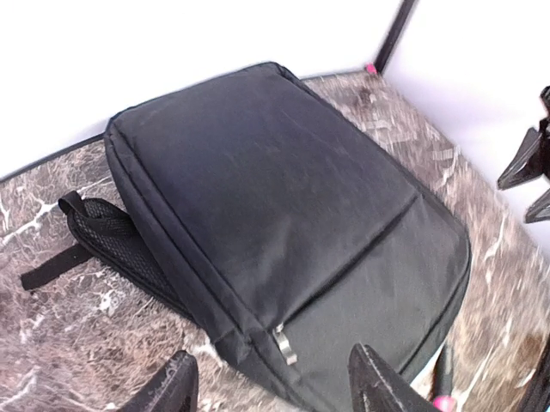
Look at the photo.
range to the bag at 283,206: 26.1 cm
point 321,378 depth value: 20.9 cm
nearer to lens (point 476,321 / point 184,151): point 184,151
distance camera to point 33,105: 30.3 cm
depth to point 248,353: 21.8 cm
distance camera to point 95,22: 27.9 cm
